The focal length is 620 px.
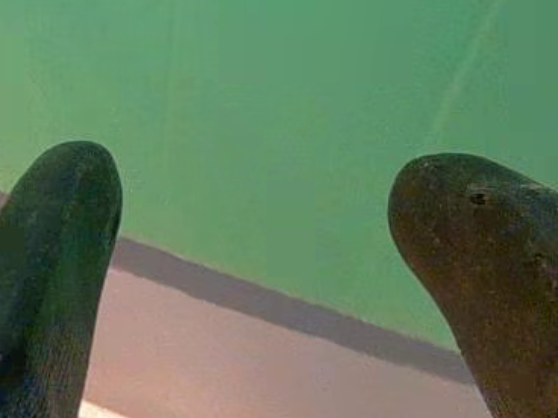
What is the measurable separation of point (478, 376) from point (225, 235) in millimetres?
263

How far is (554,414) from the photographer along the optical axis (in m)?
0.071

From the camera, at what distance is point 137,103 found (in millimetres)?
295

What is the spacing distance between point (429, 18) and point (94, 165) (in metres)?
0.175

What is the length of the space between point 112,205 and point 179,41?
183 mm

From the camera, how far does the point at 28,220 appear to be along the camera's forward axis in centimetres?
6.9

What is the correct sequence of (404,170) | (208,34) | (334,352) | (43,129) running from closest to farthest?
(404,170)
(208,34)
(43,129)
(334,352)

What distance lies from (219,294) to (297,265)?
0.085m

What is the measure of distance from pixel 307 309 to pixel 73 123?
182mm

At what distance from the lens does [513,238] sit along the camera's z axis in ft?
0.241

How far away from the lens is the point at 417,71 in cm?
24.4

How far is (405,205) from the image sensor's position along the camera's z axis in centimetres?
9.8

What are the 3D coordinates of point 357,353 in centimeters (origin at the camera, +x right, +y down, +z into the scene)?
(4.9, 9.3, 41.5)

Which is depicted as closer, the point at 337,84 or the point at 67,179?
the point at 67,179

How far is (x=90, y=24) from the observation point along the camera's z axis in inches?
10.60

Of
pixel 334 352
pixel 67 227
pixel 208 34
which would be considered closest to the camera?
pixel 67 227

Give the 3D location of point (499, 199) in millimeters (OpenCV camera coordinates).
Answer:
(26, -1, 77)

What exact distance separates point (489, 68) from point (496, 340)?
17.8 cm

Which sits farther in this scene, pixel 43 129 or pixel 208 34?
pixel 43 129

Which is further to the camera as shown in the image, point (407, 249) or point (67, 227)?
point (407, 249)

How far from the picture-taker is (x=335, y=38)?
0.243 metres

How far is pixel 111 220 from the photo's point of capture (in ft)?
0.315

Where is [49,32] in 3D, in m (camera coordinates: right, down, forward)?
(-0.110, -0.084, 0.279)
